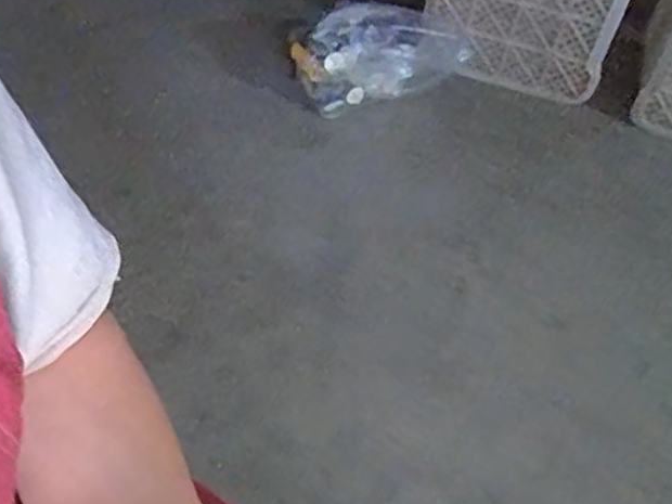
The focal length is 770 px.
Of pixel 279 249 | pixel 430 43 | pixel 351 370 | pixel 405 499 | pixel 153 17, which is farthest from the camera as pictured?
pixel 153 17

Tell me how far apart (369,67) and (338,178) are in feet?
0.838

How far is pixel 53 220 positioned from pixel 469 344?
3.541ft

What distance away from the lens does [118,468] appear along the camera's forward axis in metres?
0.384

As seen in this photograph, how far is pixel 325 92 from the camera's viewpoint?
1.638 meters

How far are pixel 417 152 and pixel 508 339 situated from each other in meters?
0.530

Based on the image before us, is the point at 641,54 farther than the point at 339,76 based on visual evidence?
Yes

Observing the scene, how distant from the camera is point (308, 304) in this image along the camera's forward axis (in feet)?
4.603

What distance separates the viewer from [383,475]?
1.204 metres

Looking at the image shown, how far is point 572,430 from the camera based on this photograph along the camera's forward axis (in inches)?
49.32

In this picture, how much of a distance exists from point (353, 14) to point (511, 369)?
79.5cm

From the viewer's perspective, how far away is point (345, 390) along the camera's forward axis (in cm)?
128.5

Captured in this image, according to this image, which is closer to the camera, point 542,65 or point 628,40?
point 542,65

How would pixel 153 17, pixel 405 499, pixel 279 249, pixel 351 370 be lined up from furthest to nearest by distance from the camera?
pixel 153 17
pixel 279 249
pixel 351 370
pixel 405 499

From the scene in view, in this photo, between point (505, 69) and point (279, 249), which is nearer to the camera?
point (279, 249)

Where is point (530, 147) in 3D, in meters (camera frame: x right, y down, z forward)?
(0.426, -0.228, 1.696)

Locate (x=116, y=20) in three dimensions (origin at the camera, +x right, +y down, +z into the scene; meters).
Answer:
(-0.621, -0.656, 2.152)

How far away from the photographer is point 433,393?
1293mm

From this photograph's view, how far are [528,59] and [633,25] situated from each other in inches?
13.31

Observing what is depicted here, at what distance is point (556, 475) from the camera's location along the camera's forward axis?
120.9 cm

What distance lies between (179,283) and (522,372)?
0.626 meters

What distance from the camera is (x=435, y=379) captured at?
130.9 cm

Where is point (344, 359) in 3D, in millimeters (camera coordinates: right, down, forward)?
(14, 186, 1329)
